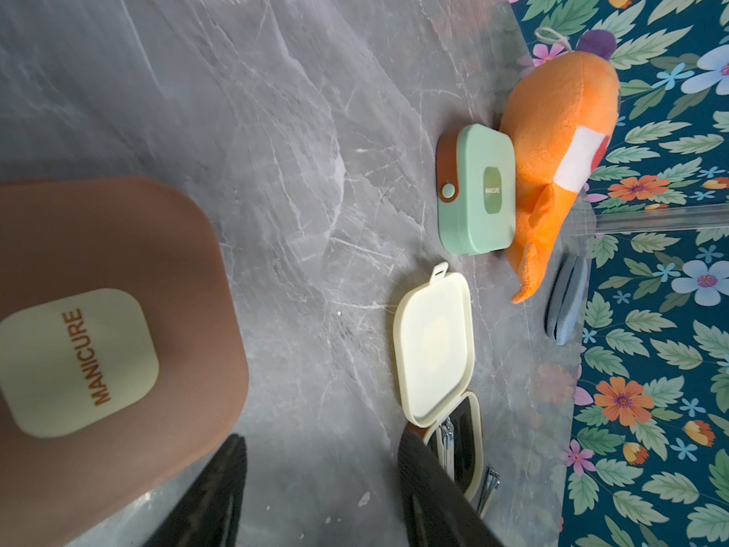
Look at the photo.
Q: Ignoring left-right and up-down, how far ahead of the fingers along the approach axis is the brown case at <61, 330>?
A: 1.7cm ahead.
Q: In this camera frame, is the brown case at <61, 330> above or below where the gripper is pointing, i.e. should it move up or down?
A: The gripper should go up.
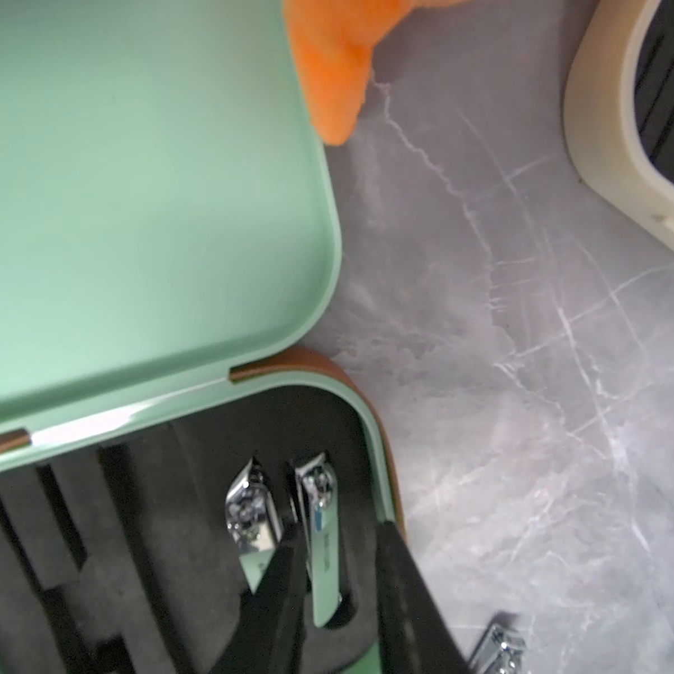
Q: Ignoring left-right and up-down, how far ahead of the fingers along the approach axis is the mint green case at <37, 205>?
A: 2.2cm ahead.
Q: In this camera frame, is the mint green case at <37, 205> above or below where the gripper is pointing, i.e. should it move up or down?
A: The gripper should go up.
